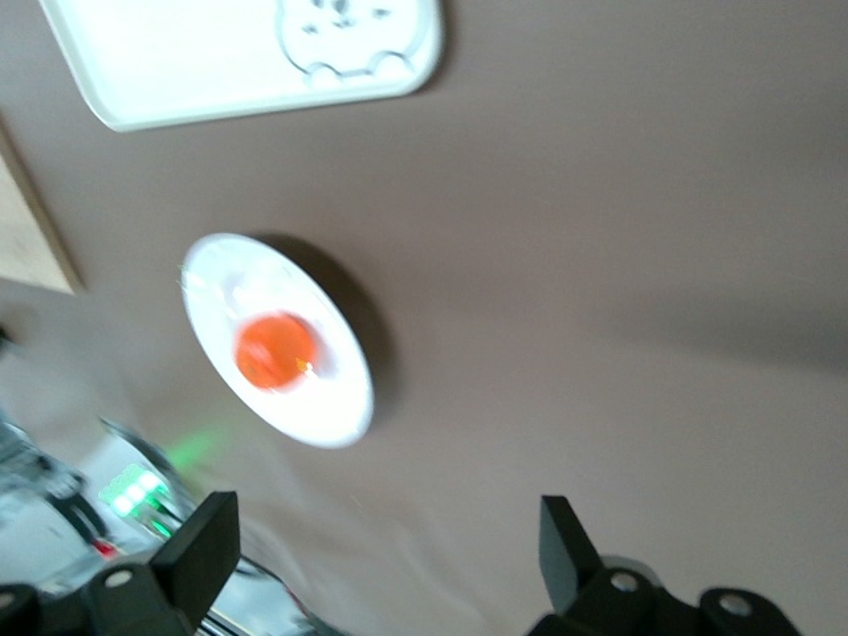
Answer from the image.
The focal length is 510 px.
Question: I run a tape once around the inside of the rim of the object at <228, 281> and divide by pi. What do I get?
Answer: roughly 0.212 m

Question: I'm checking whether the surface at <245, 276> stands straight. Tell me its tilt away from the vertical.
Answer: roughly 74°

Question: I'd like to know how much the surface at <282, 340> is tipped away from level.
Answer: roughly 75°

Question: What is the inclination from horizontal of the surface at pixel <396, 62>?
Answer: roughly 0°

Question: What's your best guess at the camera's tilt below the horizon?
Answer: roughly 46°

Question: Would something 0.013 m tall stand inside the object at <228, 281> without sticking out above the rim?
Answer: yes

